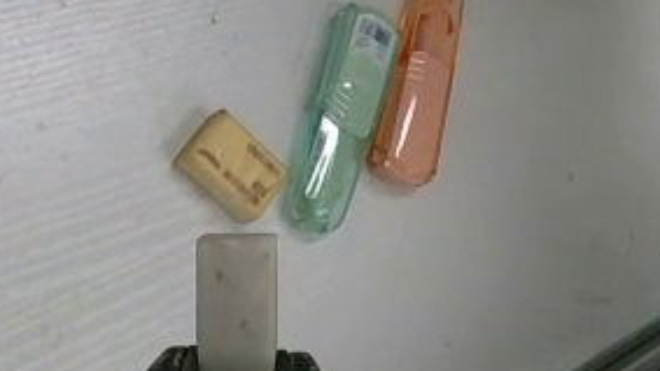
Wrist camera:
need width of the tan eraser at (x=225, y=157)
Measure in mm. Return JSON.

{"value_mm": 23}

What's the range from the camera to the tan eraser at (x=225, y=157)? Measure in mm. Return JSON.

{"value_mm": 298}

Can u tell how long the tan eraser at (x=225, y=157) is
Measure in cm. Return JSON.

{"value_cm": 3.4}

